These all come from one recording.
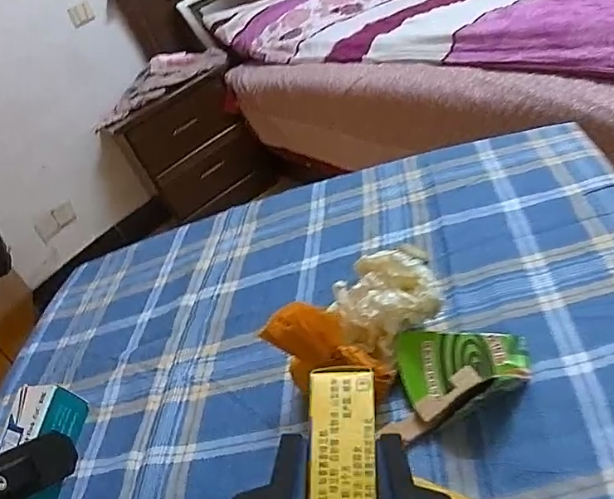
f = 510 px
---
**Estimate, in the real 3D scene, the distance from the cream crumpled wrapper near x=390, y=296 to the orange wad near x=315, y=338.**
Approx. 4.3 centimeters.

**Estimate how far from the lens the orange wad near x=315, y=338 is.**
Approx. 23.6 centimeters.

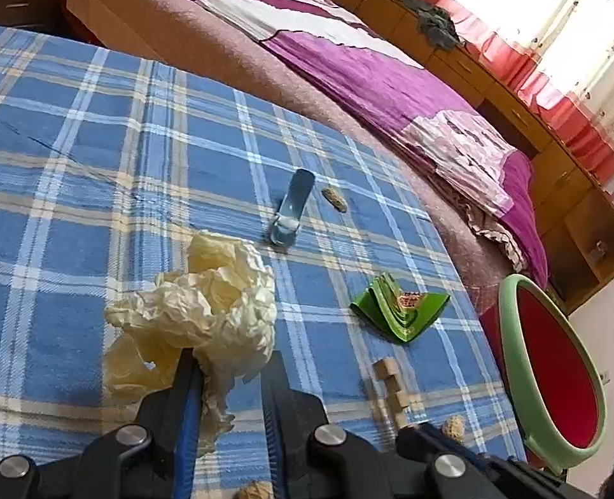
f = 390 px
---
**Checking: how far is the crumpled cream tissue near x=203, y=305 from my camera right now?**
Approx. 10.1 centimeters.

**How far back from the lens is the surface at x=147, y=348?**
Approx. 10.4 centimeters.

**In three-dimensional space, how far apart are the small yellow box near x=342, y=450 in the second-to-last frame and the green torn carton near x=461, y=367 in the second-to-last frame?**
Approx. 14.0 centimeters.

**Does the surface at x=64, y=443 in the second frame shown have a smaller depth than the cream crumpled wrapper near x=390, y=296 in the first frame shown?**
Yes.

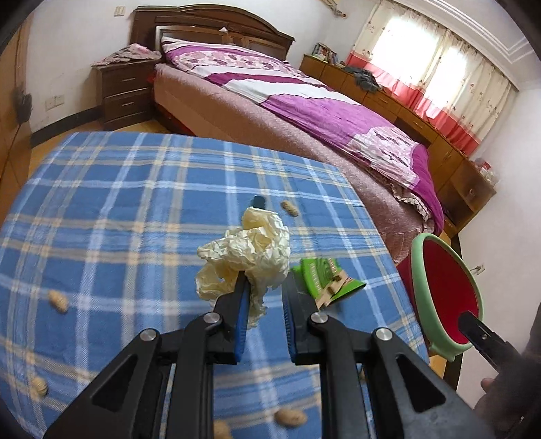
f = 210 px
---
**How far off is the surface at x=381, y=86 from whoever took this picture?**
Approx. 244.6 centimeters.

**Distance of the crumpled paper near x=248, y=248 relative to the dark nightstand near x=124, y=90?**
Approx. 162.9 centimeters.

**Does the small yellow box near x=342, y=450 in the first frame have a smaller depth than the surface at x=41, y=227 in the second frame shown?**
Yes.

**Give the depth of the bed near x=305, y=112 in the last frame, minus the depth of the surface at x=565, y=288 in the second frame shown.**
-150.1 centimeters.

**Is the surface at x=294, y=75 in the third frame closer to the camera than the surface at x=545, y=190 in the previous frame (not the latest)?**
Yes.

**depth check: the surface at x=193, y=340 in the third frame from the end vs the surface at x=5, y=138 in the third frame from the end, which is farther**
The surface at x=5, y=138 in the third frame from the end.

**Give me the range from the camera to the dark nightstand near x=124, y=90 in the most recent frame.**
Approx. 100.4 centimeters.

